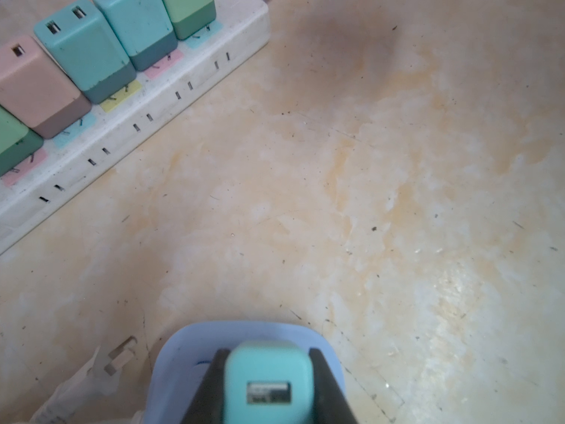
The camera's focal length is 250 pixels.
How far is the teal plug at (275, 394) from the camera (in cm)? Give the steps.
True size ≈ 2.4 cm
Endpoints: (223, 394), (314, 394)
Size in pixels = 314 - 223 = 91 px
Depth = focal length * true size / size in pixels = 250 * 2.4 / 91 = 6.6 cm
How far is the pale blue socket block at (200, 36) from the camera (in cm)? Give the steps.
True size ≈ 3.4 cm
Endpoints: (188, 45), (220, 23)
Size in pixels = sqrt((220 - 188)^2 + (45 - 23)^2) = 39 px
Depth = focal length * true size / size in pixels = 250 * 3.4 / 39 = 21.8 cm
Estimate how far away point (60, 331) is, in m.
0.169
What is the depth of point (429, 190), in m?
0.179
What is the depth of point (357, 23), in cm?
24.3
